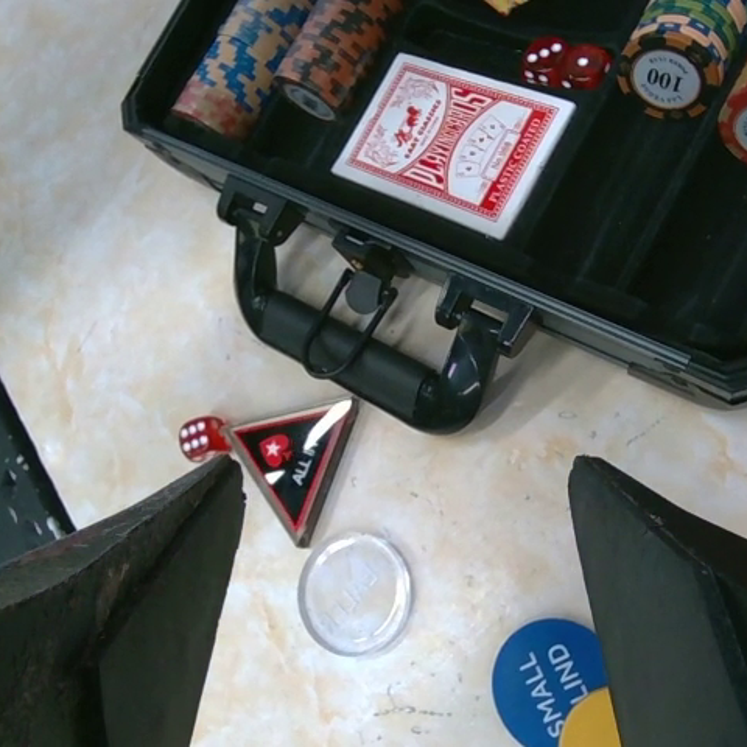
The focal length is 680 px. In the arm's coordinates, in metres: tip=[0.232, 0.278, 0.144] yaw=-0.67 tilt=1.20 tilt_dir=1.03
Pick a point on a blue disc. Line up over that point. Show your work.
Blue disc: pixel (550, 669)
Where the gripper would land: (520, 524)
Error right in the image ≈ 0.009 m
Error up in the image ≈ -0.054 m
Image right, in the arm's axes = (cos(yaw), sin(yaw)) = (cos(-0.67), sin(-0.67)) = (0.784, -0.621)
Image up, in the arm's axes = (-sin(yaw), cos(yaw)) = (0.621, 0.784)
Move = error right × image right + error up × image up = 0.009 × (0.784, -0.621) + (-0.054) × (0.621, 0.784) = (-0.026, -0.048) m
Goal = tip + move = (0.232, 0.278) + (-0.026, -0.048) = (0.206, 0.230) m
Distance to move = √((-0.026)² + (-0.048)²) = 0.055 m
Lined up before the move (within 0.02 m)? 0.055 ≥ 0.02, so no
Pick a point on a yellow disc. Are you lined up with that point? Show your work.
Yellow disc: pixel (585, 716)
Where the gripper would land: (520, 524)
Error right in the image ≈ 0.021 m
Error up in the image ≈ -0.069 m
Image right, in the arm's axes = (cos(yaw), sin(yaw)) = (cos(-0.67), sin(-0.67)) = (0.784, -0.621)
Image up, in the arm's axes = (-sin(yaw), cos(yaw)) = (0.621, 0.784)
Move = error right × image right + error up × image up = 0.021 × (0.784, -0.621) + (-0.069) × (0.621, 0.784) = (-0.026, -0.067) m
Goal = tip + move = (0.232, 0.278) + (-0.026, -0.067) = (0.206, 0.211) m
Distance to move = √((-0.026)² + (-0.067)²) = 0.072 m
Lined up (within 0.02 m)? 0.072 ≥ 0.02, so no
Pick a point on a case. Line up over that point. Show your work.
Case: pixel (668, 256)
Where the gripper would land: (520, 524)
Error right in the image ≈ 0.065 m
Error up in the image ≈ 0.096 m
Image right, in the arm's axes = (cos(yaw), sin(yaw)) = (cos(-0.67), sin(-0.67)) = (0.784, -0.621)
Image up, in the arm's axes = (-sin(yaw), cos(yaw)) = (0.621, 0.784)
Move = error right × image right + error up × image up = 0.065 × (0.784, -0.621) + 0.096 × (0.621, 0.784) = (0.111, 0.035) m
Goal = tip + move = (0.232, 0.278) + (0.111, 0.035) = (0.343, 0.313) m
Distance to move = √(0.111² + 0.035²) = 0.116 m
Lined up before the move (within 0.02 m)? 0.116 ≥ 0.02, so no
